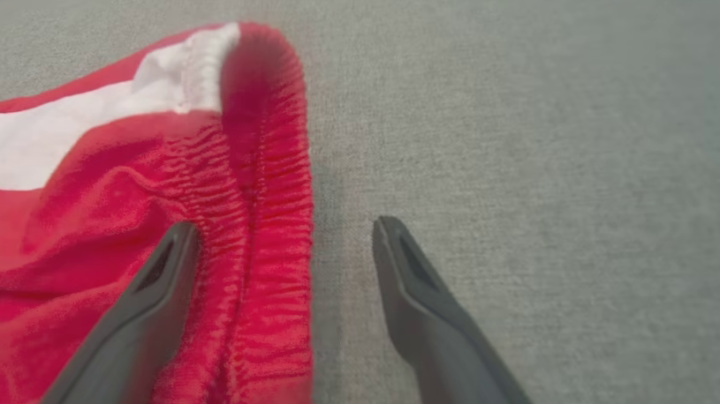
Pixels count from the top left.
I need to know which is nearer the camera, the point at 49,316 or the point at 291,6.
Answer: the point at 49,316
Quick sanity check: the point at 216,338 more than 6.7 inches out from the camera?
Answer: no
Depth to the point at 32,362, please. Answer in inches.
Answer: 3.6 inches
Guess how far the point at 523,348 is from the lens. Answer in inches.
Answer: 4.2 inches
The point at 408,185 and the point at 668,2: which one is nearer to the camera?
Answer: the point at 408,185
